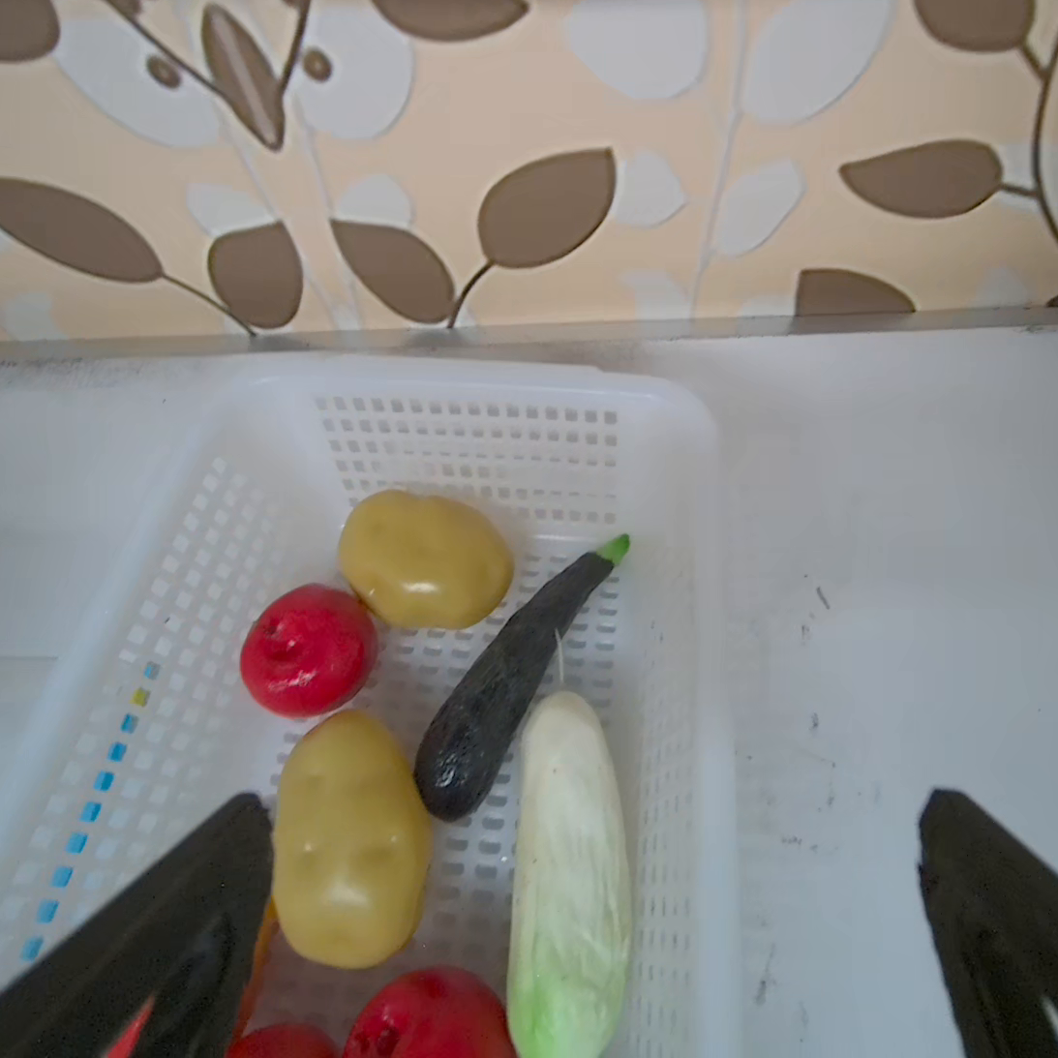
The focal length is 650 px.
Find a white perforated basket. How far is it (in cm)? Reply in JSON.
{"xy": [576, 450], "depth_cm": 35.8}
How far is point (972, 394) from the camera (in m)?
0.451
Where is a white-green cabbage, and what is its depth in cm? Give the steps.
Location: (569, 934)
Edge pixels: (516, 873), (629, 878)
Apparent size = √((629 − 516)² + (878 − 873)²) = 113 px
Real size ≈ 4.6 cm
Depth = focal length × real size / apparent size = 650 × 4.6 / 113 = 26.5 cm
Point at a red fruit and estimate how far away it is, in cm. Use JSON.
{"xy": [312, 644], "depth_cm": 31.2}
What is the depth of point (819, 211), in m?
0.450
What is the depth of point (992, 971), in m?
0.080
